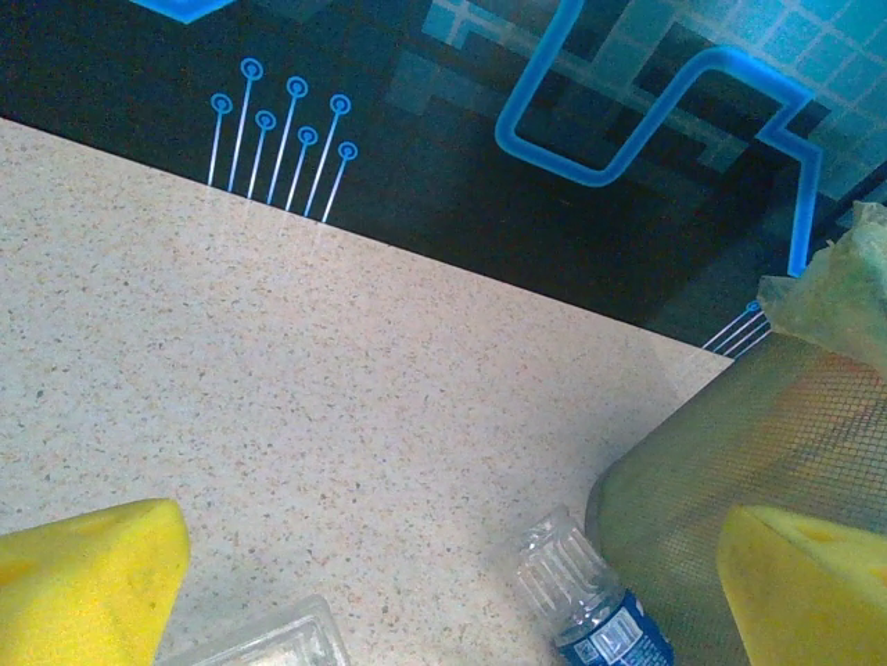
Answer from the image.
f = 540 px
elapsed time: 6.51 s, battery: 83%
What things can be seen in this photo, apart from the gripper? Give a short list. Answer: Plastic bottle, mesh bin with a liner, clear plastic container, speckled surface, black and blue patterned panel
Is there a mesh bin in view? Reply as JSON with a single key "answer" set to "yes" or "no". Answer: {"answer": "yes"}
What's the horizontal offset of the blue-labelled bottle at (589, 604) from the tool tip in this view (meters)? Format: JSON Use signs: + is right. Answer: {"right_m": 0.089}
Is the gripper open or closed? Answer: It is open
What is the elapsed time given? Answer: 6.51 s
